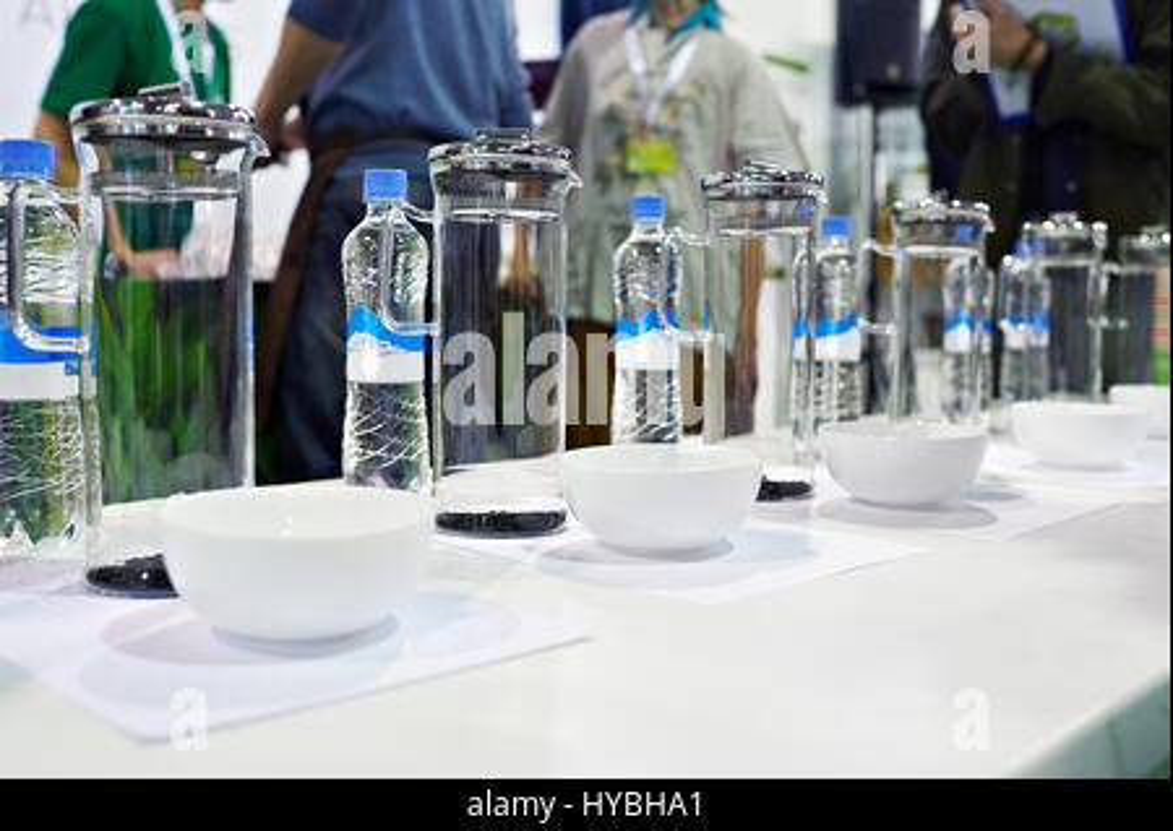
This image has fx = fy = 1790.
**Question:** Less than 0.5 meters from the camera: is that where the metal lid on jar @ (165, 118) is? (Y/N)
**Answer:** N.

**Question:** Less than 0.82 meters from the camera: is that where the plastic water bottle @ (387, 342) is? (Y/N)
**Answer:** N.

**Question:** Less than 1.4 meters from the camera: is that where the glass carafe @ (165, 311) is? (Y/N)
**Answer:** Y.

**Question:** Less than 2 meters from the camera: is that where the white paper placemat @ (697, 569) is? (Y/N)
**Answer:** Y.

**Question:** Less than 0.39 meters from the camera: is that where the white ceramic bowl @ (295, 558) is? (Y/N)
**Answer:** N.

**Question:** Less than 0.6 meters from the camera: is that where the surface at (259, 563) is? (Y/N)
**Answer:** N.

